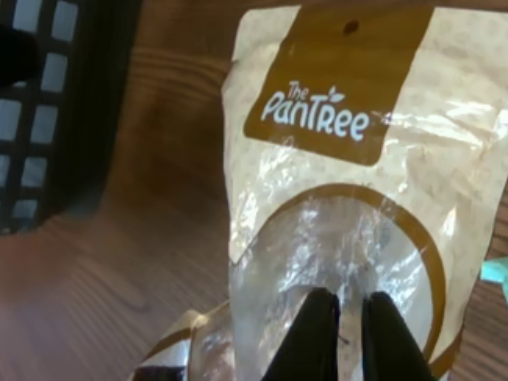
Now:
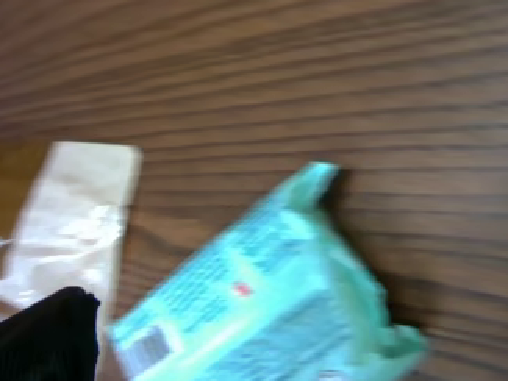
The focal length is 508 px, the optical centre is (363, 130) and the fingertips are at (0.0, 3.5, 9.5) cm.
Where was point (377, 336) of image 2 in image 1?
out of view
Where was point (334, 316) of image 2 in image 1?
out of view
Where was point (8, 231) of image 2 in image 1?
[380, 109]
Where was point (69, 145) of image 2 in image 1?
[454, 13]
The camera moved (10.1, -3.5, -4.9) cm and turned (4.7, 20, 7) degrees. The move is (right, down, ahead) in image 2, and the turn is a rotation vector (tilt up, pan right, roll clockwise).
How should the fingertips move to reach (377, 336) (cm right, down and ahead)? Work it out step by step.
In image 1: out of view, so can't triangulate
Estimated depth ≈ 15.1 cm
Right of the camera = (x - centre x) × depth / focal length = (377 - 363) × 15.1 / 508 = 0.4 cm
Down from the camera = (y - centre y) × depth / focal length = (336 - 130) × 15.1 / 508 = 6.1 cm
From the fingertips = (right, down, depth) - fingertips = (0.4, 6.1, 15.1) - (0.0, 3.5, 9.5) = (0.4, 2.6, 5.6) cm
Between the fingers? no
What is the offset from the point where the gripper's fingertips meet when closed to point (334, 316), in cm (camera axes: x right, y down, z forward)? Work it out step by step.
In image 1: out of view, so can't triangulate
Estimated depth ≈ 15.3 cm
Right of the camera = (x - centre x) × depth / focal length = (334 - 363) × 15.3 / 508 = -0.9 cm
Down from the camera = (y - centre y) × depth / focal length = (316 - 130) × 15.3 / 508 = 5.6 cm
From the fingertips = (right, down, depth) - fingertips = (-0.9, 5.6, 15.3) - (0.0, 3.5, 9.5) = (-0.9, 2.1, 5.8) cm
Between the fingers? no
